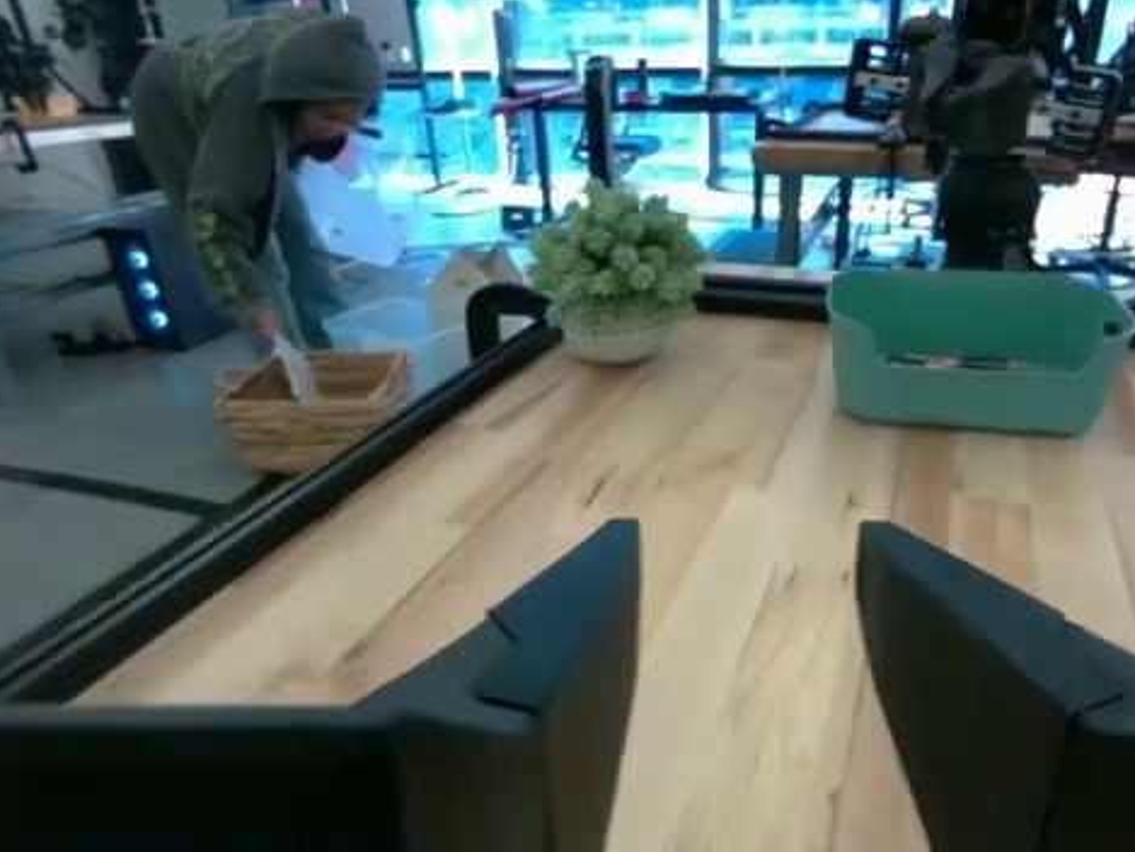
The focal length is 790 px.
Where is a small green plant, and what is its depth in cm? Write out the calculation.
Pixel: (620, 255)
Opposite edges: (532, 250), (704, 262)
Span in pixels = sqrt((704 - 532)^2 + (262 - 250)^2) = 172 px
Real span ≈ 13.7 cm
Distance = focal length * real span / span in pixels = 790 * 13.7 / 172 = 62.9 cm
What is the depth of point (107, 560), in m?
1.839
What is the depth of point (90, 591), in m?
1.737
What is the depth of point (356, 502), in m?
0.481
